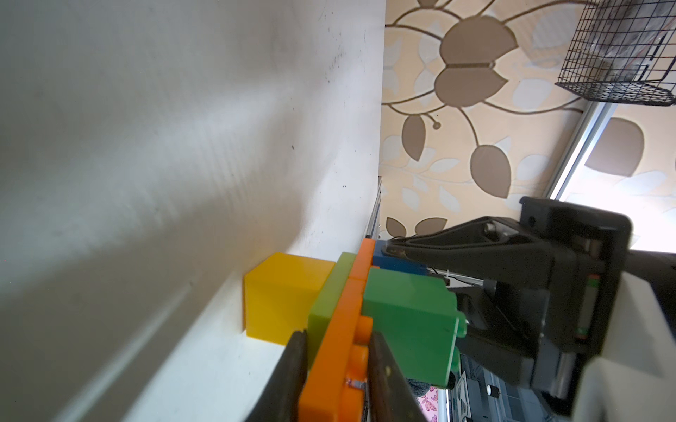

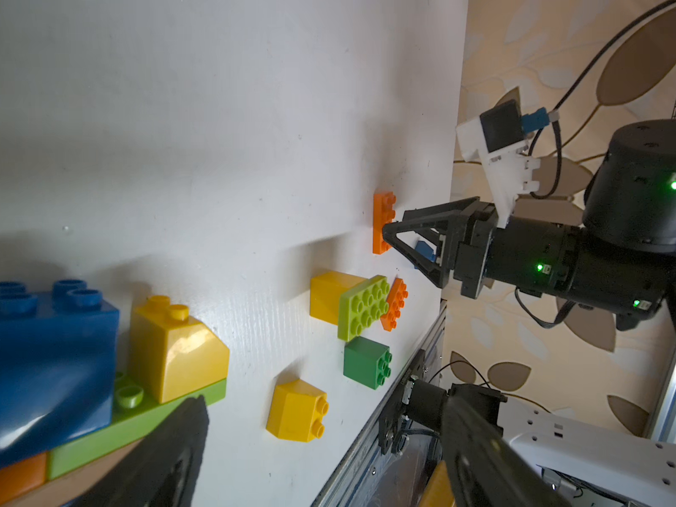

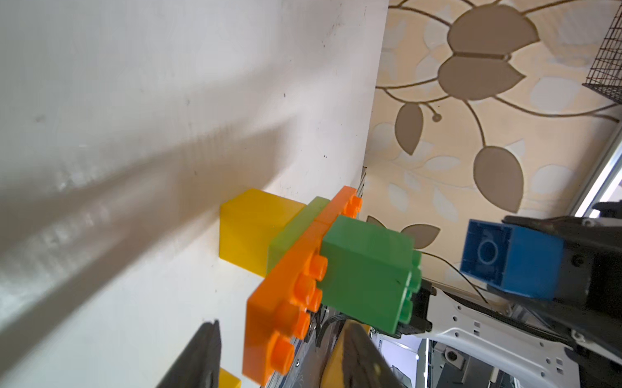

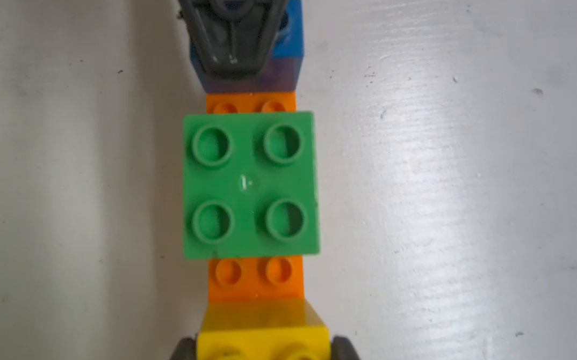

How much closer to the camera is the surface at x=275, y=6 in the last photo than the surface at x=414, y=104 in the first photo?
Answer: 18 inches
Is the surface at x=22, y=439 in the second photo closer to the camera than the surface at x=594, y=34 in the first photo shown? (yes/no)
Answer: yes
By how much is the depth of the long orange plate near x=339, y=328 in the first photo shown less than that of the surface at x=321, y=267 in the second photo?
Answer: 6 inches
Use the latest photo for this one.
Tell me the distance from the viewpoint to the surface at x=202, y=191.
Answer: approximately 3 inches
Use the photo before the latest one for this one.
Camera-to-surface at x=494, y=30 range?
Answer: approximately 20 inches
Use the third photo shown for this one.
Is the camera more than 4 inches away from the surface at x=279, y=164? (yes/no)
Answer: yes
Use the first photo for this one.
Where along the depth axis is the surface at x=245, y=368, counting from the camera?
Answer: approximately 5 inches
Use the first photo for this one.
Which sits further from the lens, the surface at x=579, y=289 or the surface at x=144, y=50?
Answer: the surface at x=579, y=289
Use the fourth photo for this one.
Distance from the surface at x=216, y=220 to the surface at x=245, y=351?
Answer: approximately 1 inch
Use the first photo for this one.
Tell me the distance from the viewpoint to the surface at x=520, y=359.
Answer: approximately 5 inches
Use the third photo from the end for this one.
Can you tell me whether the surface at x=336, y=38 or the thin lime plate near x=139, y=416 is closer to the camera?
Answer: the thin lime plate near x=139, y=416
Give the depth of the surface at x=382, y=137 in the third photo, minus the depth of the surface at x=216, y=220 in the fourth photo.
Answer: 22 inches
